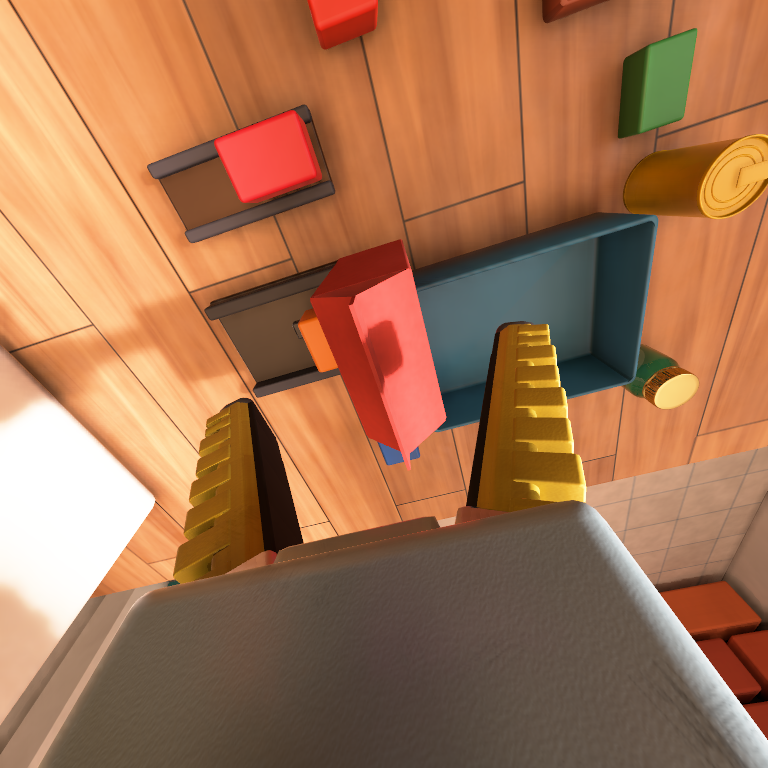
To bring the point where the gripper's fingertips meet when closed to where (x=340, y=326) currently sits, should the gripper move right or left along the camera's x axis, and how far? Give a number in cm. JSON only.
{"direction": "left", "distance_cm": 2.1}

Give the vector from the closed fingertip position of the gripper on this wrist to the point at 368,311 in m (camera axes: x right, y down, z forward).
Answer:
(-0.005, -0.039, 0.016)

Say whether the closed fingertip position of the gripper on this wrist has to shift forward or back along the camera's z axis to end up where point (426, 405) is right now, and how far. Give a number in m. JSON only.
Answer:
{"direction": "forward", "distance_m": 0.062}

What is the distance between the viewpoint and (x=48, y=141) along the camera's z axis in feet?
0.945

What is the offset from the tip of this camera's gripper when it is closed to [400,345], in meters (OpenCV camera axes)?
(0.013, -0.024, 0.035)

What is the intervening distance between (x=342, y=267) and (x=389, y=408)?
12.2 centimetres

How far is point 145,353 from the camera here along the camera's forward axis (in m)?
0.398

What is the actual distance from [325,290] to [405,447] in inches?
4.15

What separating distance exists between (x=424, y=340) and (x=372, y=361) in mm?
49

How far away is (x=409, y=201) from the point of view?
0.326 m

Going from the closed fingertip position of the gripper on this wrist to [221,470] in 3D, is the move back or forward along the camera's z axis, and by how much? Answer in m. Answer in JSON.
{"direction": "back", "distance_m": 0.045}

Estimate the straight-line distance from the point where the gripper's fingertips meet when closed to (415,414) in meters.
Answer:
0.064

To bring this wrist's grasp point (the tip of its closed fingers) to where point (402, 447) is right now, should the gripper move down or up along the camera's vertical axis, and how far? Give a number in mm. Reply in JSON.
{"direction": "down", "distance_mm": 35}

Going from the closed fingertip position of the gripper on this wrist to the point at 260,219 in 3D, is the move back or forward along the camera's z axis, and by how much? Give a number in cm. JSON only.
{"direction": "forward", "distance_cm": 17.4}

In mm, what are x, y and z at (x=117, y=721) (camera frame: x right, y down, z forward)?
(-34, 43, 39)

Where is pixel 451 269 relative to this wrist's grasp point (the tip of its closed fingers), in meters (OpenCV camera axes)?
(0.071, -0.117, 0.170)

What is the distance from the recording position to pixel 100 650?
70.96 inches

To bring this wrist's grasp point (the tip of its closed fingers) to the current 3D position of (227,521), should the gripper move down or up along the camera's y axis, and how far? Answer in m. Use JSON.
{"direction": "down", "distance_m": 0.032}

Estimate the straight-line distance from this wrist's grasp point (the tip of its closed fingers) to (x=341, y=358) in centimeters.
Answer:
5.8

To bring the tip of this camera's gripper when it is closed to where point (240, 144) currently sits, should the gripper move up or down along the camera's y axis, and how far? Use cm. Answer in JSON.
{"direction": "up", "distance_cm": 18.8}
